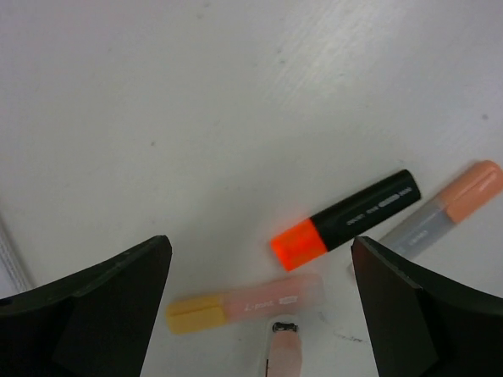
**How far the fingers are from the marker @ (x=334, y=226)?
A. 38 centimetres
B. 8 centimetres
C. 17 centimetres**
B. 8 centimetres

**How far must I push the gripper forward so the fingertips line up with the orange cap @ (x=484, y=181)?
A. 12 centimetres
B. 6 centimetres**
B. 6 centimetres

